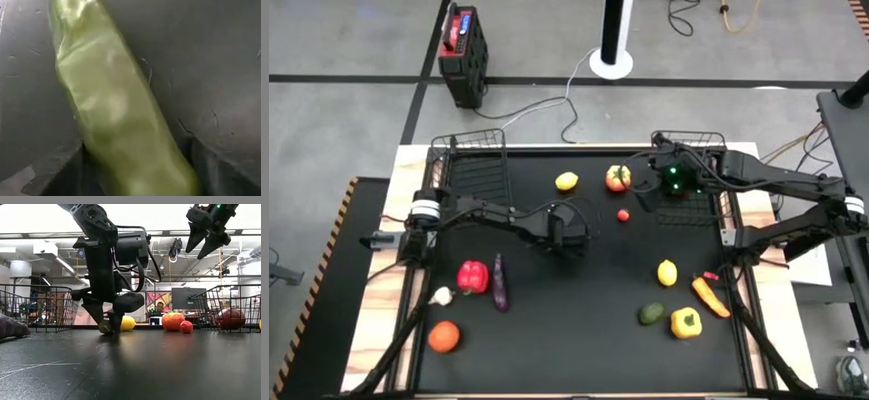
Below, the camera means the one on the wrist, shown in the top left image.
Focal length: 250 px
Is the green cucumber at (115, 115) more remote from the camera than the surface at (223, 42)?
No
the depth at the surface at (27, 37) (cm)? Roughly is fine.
About 13 cm
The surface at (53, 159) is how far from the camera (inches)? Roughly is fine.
About 3 in
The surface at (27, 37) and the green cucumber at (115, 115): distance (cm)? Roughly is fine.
About 8 cm
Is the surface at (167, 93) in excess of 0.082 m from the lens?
Yes
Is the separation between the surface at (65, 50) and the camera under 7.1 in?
Yes
